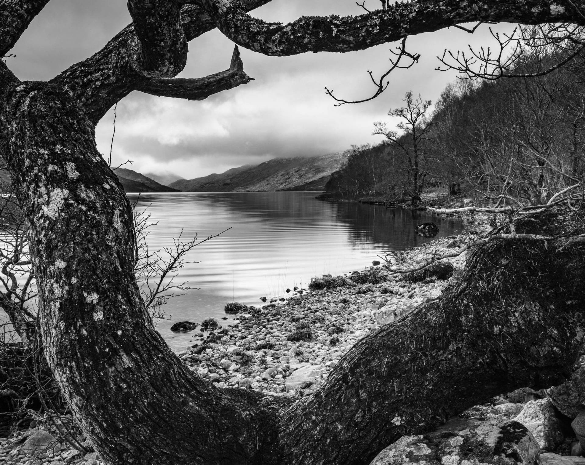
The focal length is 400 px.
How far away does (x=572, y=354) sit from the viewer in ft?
8.58

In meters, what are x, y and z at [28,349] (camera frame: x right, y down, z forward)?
(-4.15, 1.83, 6.23)

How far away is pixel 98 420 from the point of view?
2236 millimetres

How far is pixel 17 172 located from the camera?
2465mm

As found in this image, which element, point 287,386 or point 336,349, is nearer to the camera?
point 287,386

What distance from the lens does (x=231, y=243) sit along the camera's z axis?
27.7m

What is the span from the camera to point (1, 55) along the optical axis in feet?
9.11

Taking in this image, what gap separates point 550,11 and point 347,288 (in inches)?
518

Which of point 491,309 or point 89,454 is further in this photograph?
point 89,454

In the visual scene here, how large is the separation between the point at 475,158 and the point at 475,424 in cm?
4313

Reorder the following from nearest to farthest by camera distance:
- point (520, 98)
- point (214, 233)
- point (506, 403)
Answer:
point (506, 403), point (520, 98), point (214, 233)

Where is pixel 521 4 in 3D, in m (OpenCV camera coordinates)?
(1.24, -1.24, 2.16)

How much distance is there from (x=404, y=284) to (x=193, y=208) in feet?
226

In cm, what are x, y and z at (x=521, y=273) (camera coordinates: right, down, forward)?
(157, 28, 273)

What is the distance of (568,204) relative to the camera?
3.06 meters

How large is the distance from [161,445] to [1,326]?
9.16 meters

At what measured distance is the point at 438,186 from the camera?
66.2 m

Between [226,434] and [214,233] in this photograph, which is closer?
[226,434]

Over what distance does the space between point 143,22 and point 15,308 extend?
5.48 m

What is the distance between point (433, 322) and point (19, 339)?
900 centimetres

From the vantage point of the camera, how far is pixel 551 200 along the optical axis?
9.91 feet

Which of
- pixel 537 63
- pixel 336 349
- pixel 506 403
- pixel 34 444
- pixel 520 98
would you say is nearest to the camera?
pixel 506 403

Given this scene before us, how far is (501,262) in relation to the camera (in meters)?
2.79
